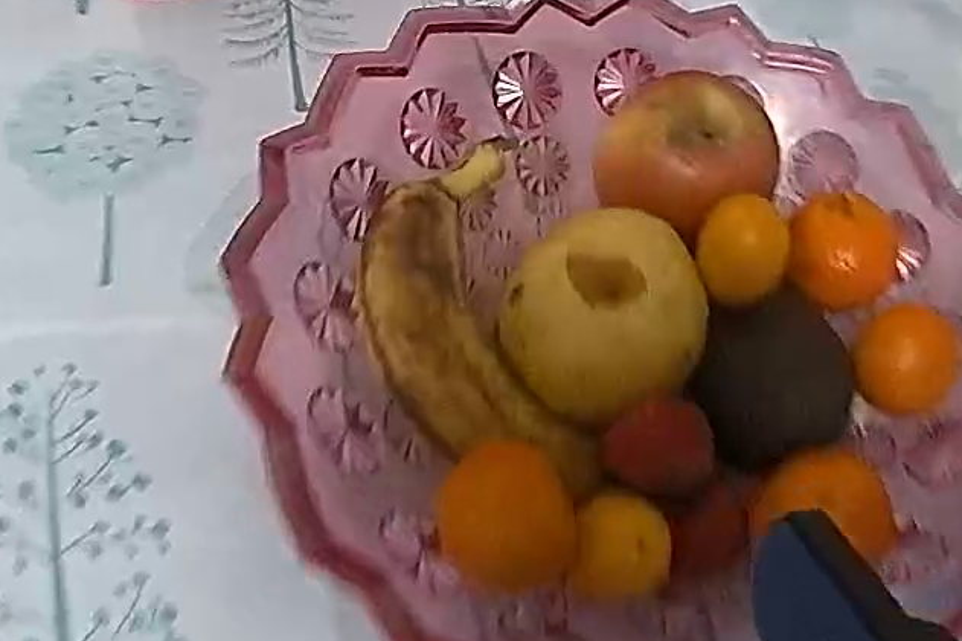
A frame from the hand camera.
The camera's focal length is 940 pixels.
Is it true or false that the red apple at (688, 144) lies on the side of the orange at (509, 536) opposite the right?
[A] false
[B] true
[A]
Should the operator aim the camera further right or left to frame the red apple in the middle?
[A] right
[B] left
[A]
